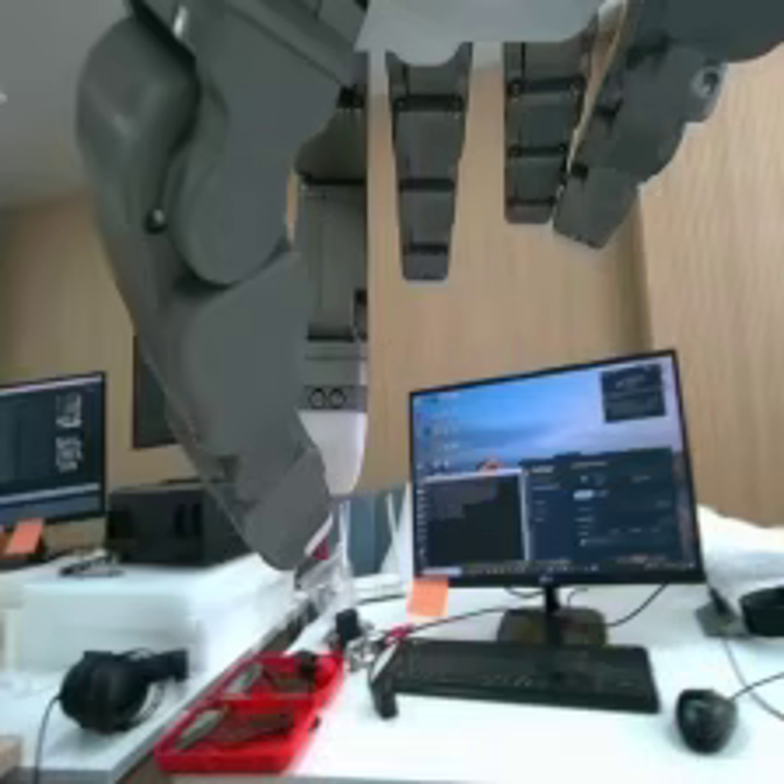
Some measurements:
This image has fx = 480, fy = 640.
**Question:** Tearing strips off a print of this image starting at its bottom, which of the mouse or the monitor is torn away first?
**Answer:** the mouse

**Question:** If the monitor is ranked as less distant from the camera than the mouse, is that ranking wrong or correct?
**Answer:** wrong

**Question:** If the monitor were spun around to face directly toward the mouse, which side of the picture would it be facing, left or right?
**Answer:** right

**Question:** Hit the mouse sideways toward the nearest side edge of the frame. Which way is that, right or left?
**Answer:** right

